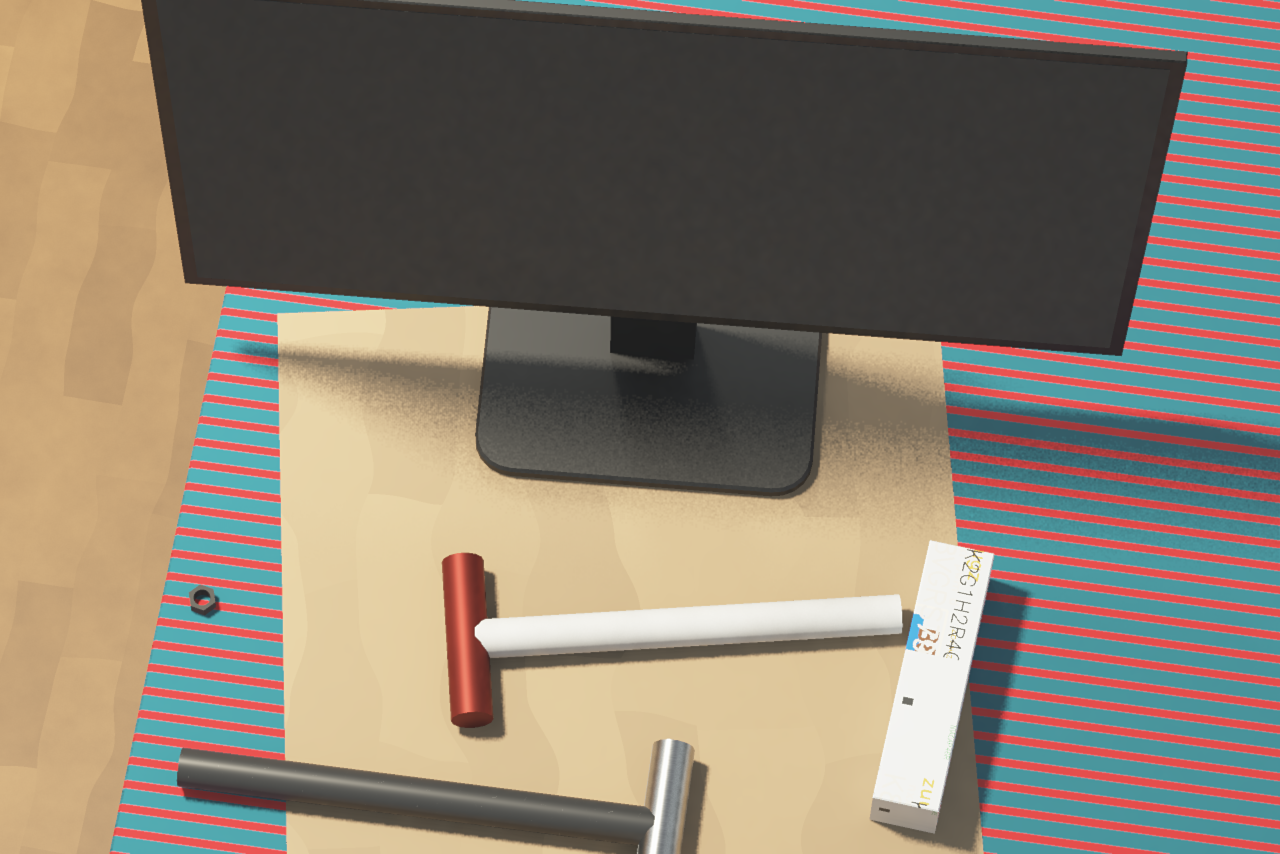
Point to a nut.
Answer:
(199, 592)

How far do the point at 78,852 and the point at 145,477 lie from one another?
34.7cm

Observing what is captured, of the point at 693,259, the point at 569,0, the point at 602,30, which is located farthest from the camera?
the point at 569,0

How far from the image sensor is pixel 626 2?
130.83 inches

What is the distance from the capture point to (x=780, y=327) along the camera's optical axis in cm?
312.1

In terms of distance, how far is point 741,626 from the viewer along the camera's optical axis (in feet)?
10.157

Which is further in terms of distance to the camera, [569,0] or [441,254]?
[569,0]

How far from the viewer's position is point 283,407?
3.186 m

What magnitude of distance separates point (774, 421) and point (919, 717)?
23.8 cm

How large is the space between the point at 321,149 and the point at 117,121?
1422mm

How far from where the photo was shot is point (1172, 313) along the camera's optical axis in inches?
126.93

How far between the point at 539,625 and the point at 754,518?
0.542ft

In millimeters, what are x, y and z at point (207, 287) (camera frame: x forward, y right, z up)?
(4278, -379, 122)

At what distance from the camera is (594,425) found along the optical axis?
3172 millimetres

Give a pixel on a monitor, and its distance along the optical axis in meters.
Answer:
(663, 202), 2.983 meters

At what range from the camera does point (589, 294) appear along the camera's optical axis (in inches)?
122.08

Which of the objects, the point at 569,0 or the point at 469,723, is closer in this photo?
the point at 469,723

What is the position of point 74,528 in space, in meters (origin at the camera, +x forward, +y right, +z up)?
(4.175, -0.484, -0.087)

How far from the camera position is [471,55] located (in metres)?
2.842
